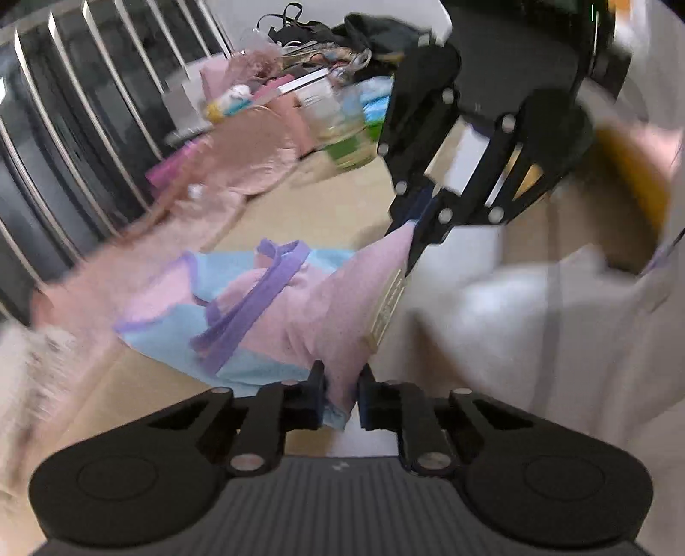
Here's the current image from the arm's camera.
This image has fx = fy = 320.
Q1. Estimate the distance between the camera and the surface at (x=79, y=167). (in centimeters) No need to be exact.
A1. 62

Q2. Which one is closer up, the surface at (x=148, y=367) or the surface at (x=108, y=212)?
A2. surface at (x=148, y=367)

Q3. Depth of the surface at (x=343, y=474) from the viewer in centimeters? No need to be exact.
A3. 6

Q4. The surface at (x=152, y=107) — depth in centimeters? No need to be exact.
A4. 77

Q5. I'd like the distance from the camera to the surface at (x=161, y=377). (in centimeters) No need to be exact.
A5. 27

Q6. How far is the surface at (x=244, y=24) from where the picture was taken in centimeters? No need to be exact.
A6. 94

